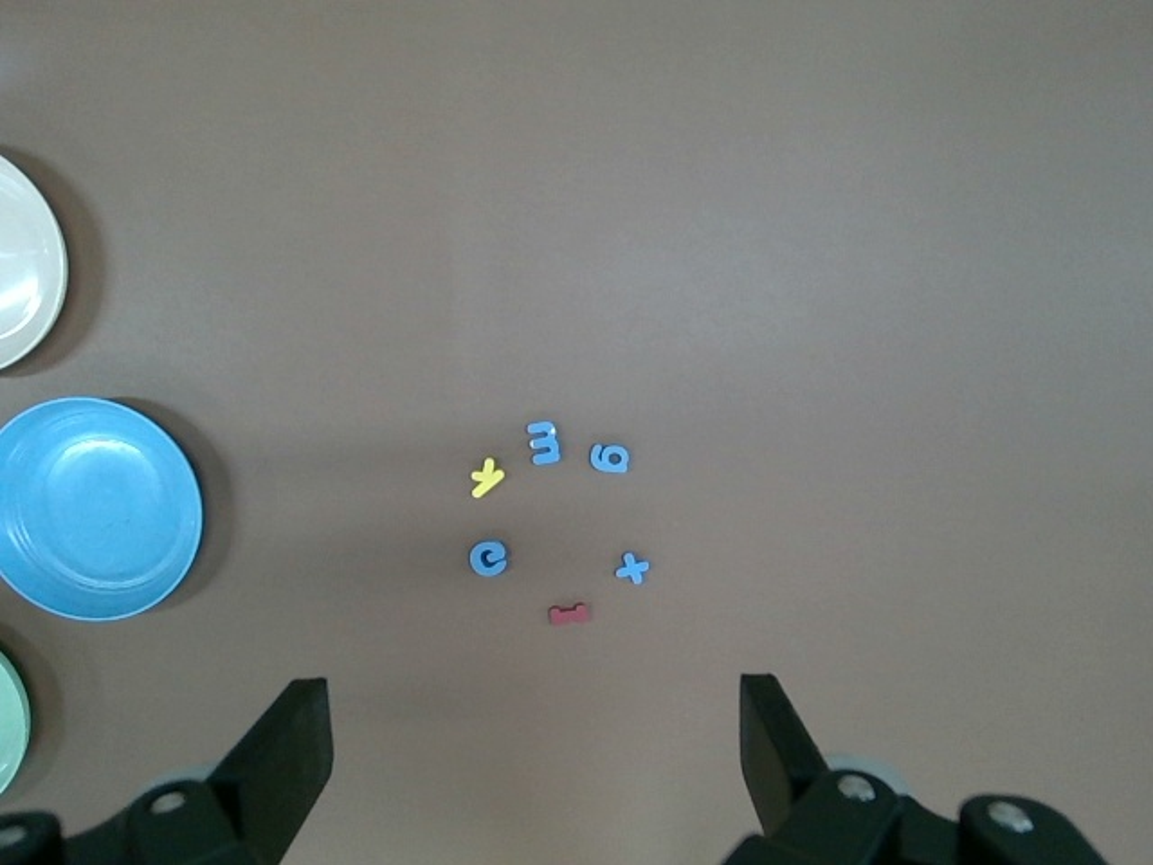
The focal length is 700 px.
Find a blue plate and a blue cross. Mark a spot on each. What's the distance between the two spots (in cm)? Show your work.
Blue plate: pixel (101, 512), depth: about 62.0 cm
Blue cross: pixel (635, 566), depth: about 62.1 cm
Offset across the image: about 48.0 cm
Depth offset = 62.1 - 62.0 = 0.1 cm
Distance = sqrt(offset across the image^2 + depth offset^2) = sqrt(48.0^2 + 0.1^2) = 48.0 cm
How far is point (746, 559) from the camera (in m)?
0.623
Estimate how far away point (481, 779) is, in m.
0.651
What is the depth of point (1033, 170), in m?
0.580
